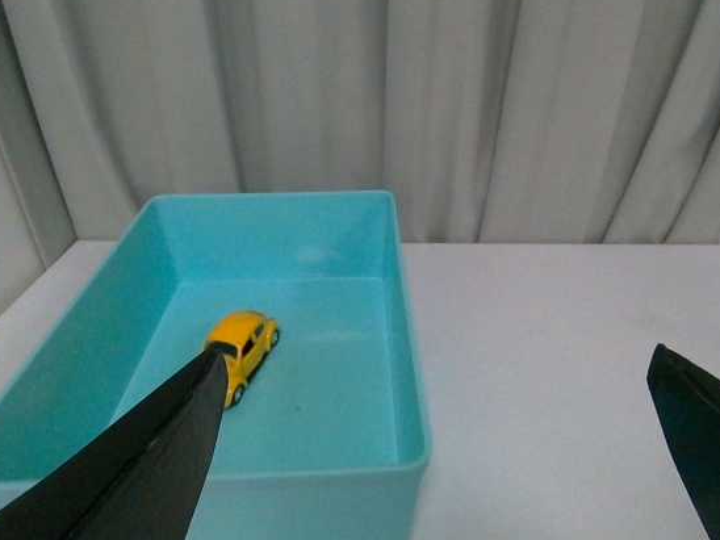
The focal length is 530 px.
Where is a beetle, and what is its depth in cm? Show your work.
Location: (242, 346)
Edge pixels: (208, 335), (258, 368)
Span in pixels = sqrt((258 - 208)**2 + (368 - 335)**2) = 60 px
Physical span ~ 4.8 cm
Distance = focal length * physical span / span in pixels = 530 * 4.8 / 60 = 42.4 cm
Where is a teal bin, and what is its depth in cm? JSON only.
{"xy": [411, 355], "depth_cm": 30.4}
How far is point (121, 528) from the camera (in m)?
0.068
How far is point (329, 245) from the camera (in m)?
0.518
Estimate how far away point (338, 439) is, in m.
0.381
